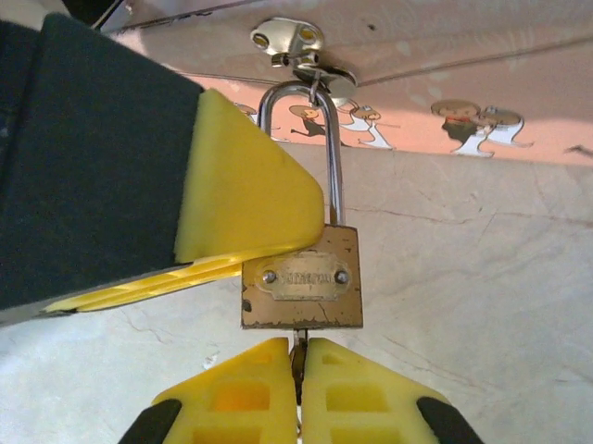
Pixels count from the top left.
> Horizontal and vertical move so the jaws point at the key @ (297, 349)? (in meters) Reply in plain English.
To aim the arm at the key @ (297, 349), jog it 0.000 m to the left and 0.009 m up.
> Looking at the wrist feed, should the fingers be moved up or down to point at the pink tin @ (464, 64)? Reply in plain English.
To face the pink tin @ (464, 64) head-on, the arm should shift in its camera frame up.
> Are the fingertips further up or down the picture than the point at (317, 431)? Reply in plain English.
The fingertips are further up in the picture.
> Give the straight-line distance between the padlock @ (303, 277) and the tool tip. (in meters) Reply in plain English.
The distance from the fingertips to the padlock @ (303, 277) is 0.024 m.
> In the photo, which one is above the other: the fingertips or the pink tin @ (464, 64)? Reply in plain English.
In the photo, the pink tin @ (464, 64) is above the fingertips.
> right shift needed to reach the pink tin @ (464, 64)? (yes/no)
Yes.
